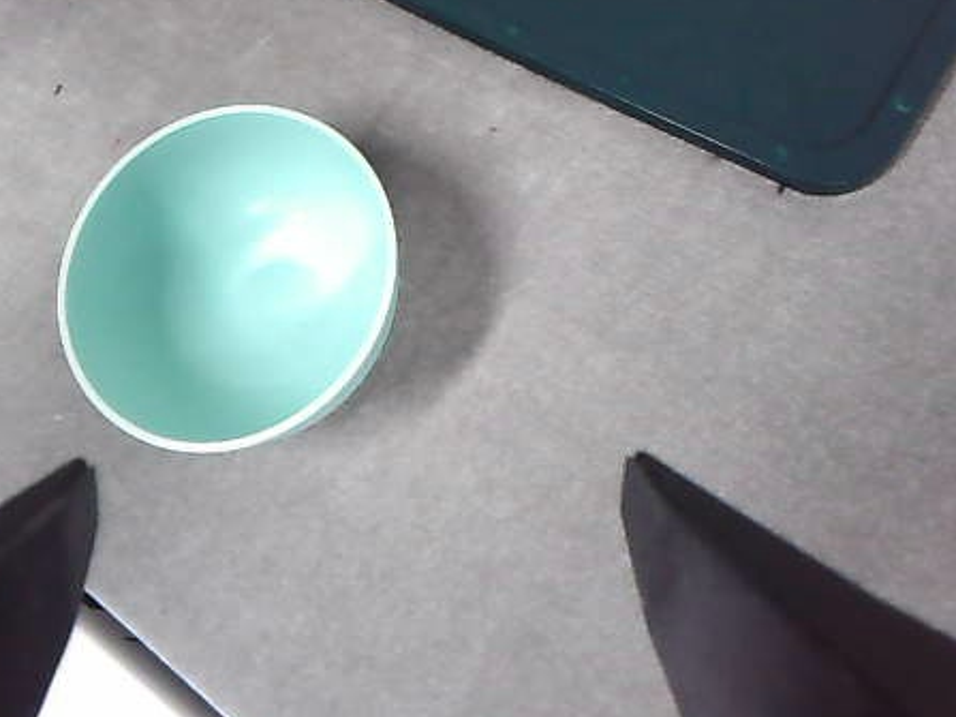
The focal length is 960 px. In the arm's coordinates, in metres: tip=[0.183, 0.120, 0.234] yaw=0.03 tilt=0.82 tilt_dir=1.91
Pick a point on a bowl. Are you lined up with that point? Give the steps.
Bowl: pixel (229, 275)
Spot straight below the gripper: (558, 596)
Offset right in the picture ≈ -0.116 m
Offset up in the picture ≈ 0.117 m
Picture right, in the arm's axes = (cos(yaw), sin(yaw)) = (cos(0.03), sin(0.03)) = (1.000, 0.030)
Picture up, in the arm's axes = (-sin(yaw), cos(yaw)) = (-0.030, 1.000)
Move = offset right · picture right + offset up · picture up = -0.116 · (1.000, 0.030) + 0.117 · (-0.030, 1.000) = (-0.120, 0.114) m
New position = tip + move = (0.183, 0.120) + (-0.120, 0.114) = (0.063, 0.234) m
Length of the move = √((-0.120)² + 0.114²) = 0.166 m
Lined up (within 0.02 m)? 0.166 ≥ 0.02, so no
